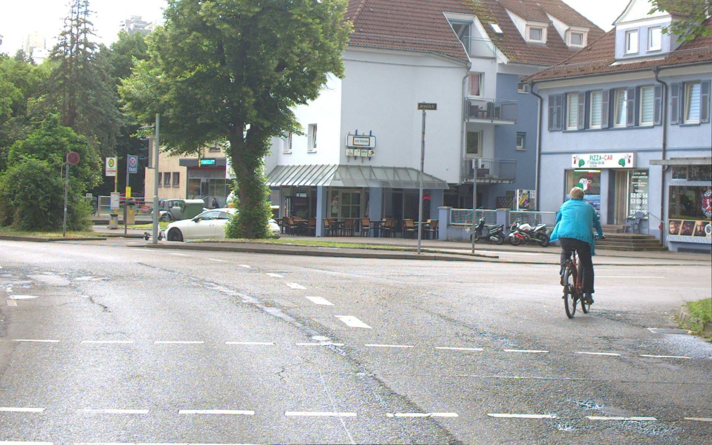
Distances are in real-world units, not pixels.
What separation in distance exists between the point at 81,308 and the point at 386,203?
143 ft

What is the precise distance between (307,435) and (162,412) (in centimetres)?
123

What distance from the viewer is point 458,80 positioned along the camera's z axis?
199 feet

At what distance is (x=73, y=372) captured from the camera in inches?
418

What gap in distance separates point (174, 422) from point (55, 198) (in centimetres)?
3828

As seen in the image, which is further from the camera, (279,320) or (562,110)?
(562,110)

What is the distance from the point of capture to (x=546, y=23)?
64.5 metres

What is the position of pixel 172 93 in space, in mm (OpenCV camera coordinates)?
(-5802, -3970, 40789)

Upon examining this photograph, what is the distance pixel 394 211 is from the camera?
6215cm

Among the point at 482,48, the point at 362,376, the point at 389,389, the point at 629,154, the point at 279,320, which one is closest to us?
the point at 389,389

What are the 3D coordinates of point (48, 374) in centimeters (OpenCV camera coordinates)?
(-252, 129, 1050)

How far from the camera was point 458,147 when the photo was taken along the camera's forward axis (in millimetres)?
60761

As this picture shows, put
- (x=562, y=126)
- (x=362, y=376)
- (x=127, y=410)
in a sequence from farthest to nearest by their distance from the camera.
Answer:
(x=562, y=126) → (x=362, y=376) → (x=127, y=410)

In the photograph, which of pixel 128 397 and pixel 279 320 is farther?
pixel 279 320

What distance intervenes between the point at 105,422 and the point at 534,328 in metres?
8.39

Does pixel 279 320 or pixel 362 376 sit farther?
pixel 279 320

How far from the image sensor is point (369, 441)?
26.1ft

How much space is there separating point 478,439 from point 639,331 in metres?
8.43

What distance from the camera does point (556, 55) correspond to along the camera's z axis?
210 feet

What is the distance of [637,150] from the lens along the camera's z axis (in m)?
52.1

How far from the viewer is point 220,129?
133 ft

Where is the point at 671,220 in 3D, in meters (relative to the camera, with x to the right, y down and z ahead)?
(12.57, 0.08, 50.29)

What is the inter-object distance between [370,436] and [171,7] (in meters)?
31.1
